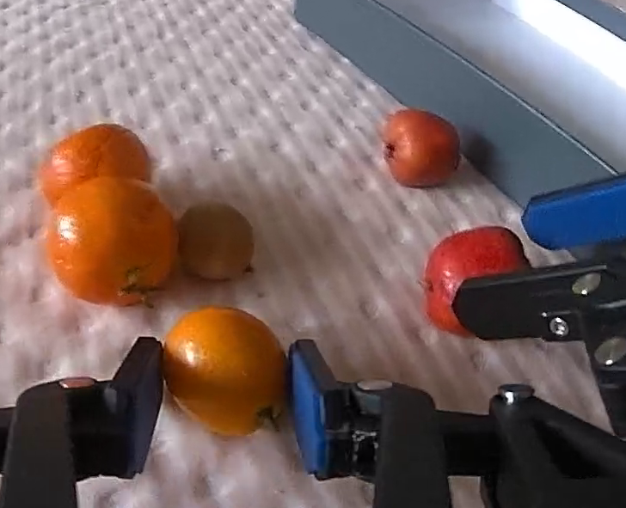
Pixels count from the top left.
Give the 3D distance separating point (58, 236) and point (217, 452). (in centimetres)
7.5cm
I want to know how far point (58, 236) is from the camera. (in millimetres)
173mm
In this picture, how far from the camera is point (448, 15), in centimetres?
39.7cm
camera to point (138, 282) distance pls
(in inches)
7.1in
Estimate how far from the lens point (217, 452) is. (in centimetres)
16.1cm
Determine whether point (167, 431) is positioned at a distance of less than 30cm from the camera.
Yes
